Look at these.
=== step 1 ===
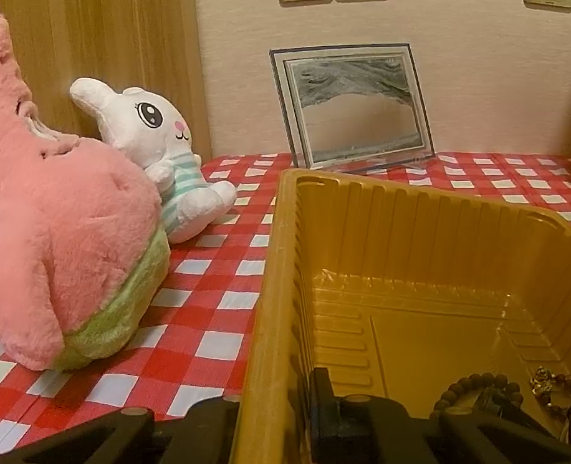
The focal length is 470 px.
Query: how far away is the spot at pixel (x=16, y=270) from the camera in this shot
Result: 198 millimeters
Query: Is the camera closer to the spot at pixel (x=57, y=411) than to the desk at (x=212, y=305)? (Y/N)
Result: Y
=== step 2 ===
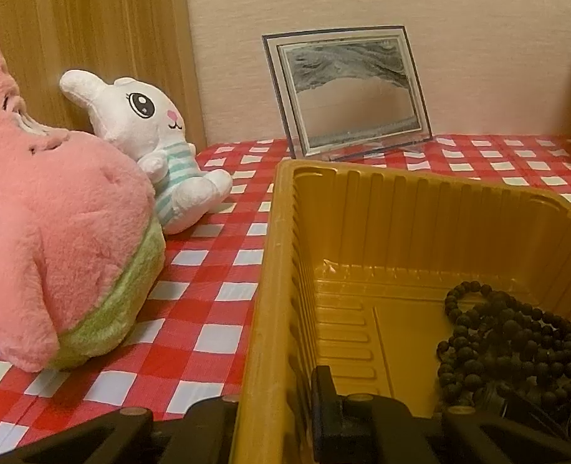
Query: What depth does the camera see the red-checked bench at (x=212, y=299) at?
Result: 331 millimeters
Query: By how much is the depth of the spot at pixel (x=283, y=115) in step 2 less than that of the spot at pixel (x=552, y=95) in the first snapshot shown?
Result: 85 millimeters
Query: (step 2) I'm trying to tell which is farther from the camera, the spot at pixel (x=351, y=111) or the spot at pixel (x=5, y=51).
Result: The spot at pixel (x=351, y=111)
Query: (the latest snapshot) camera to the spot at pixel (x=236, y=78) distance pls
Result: 710 millimeters
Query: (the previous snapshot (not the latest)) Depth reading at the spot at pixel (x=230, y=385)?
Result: 255 millimeters
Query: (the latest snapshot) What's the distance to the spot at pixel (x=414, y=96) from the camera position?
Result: 606 millimeters
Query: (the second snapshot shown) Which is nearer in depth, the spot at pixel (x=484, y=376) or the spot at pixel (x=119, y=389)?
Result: The spot at pixel (x=484, y=376)
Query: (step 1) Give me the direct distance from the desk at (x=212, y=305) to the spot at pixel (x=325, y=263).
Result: 91 millimeters
